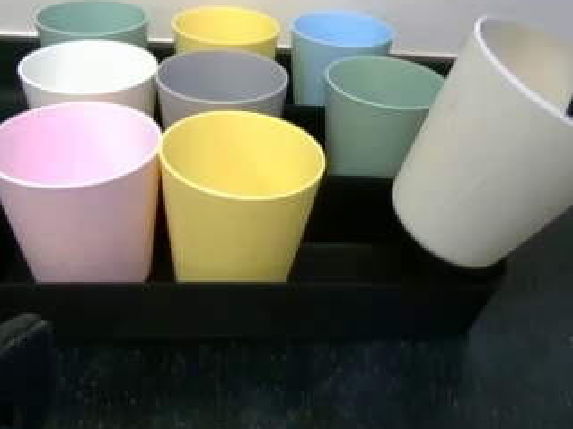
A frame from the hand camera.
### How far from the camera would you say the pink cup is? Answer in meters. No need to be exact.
0.24 meters

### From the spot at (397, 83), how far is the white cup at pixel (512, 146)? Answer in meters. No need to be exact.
0.20 meters

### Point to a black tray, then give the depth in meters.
(205, 300), 0.27 meters

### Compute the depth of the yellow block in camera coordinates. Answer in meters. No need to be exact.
Not in the image

